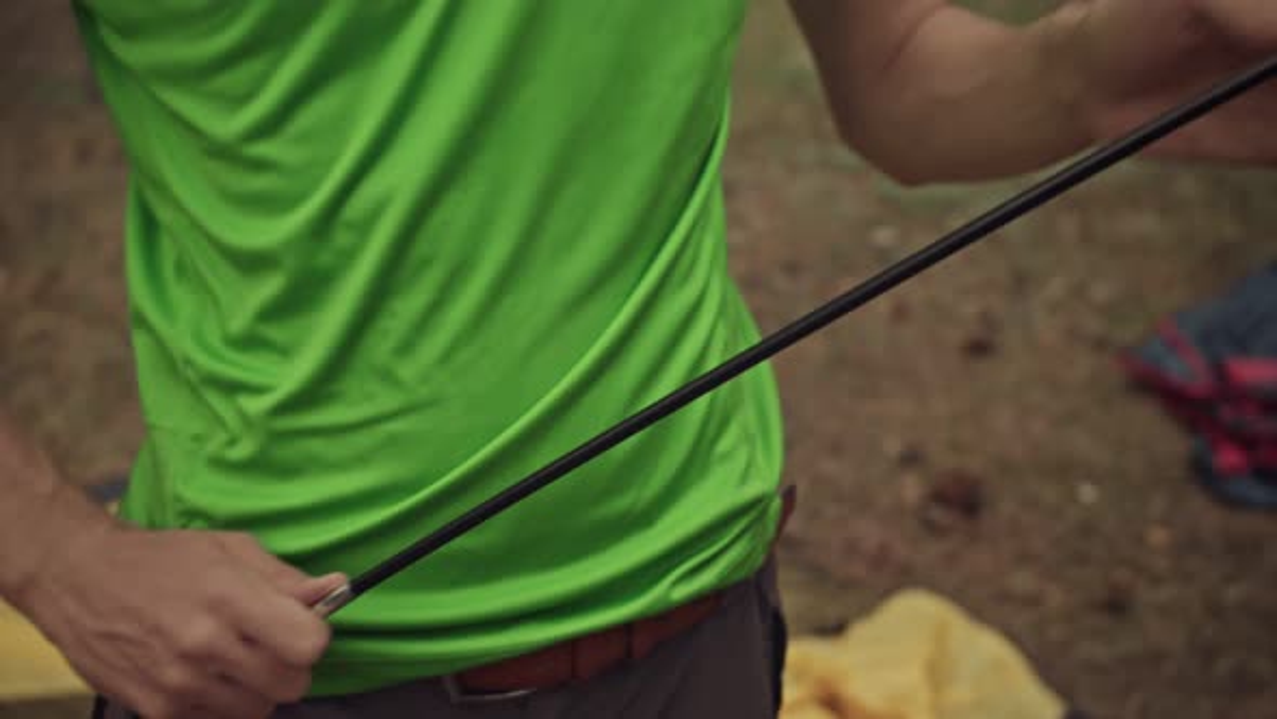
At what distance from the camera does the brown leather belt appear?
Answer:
4.1ft
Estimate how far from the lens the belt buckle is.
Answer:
4.1ft
